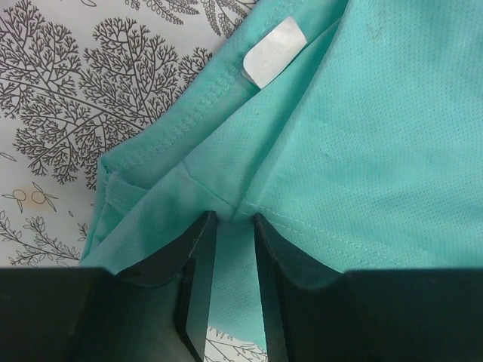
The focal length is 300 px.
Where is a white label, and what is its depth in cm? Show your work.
Pixel: (270, 53)
Edges: (246, 78), (300, 29)
Size in pixels = √((300 − 246)² + (78 − 29)²) = 73 px
Real size ≈ 2.9 cm
Depth = focal length × real size ÷ size in pixels = 300 × 2.9 ÷ 73 = 11.9 cm
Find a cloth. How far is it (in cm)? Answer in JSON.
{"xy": [362, 136], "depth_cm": 14.1}
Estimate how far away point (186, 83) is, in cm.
13.0
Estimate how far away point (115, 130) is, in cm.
13.6
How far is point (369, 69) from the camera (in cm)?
13.0
